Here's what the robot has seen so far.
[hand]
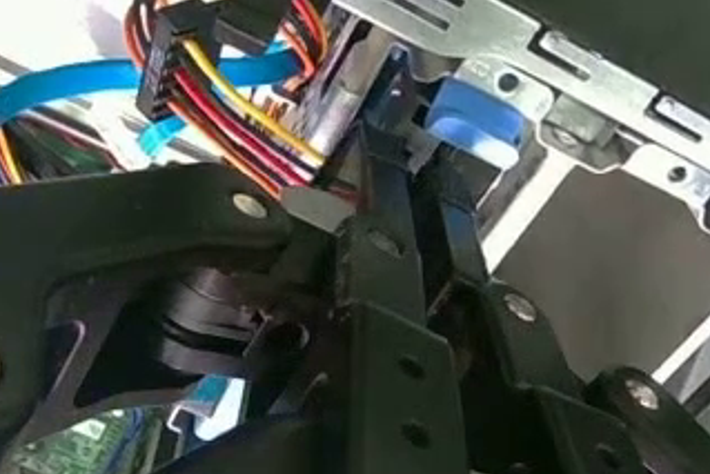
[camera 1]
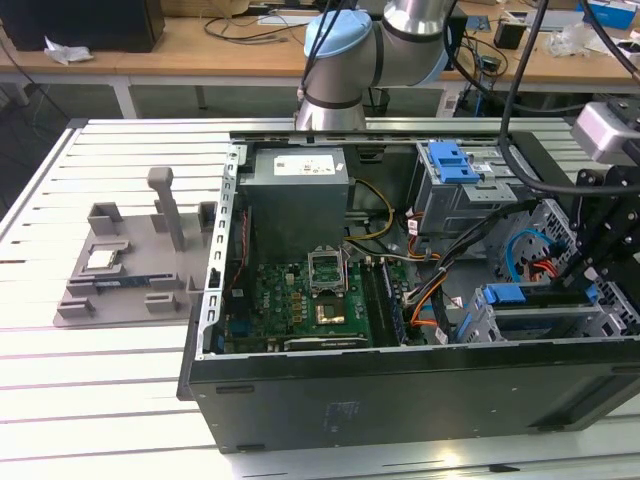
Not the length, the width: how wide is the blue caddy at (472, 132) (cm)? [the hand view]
1.1 cm
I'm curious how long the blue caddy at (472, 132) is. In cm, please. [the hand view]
1.7 cm
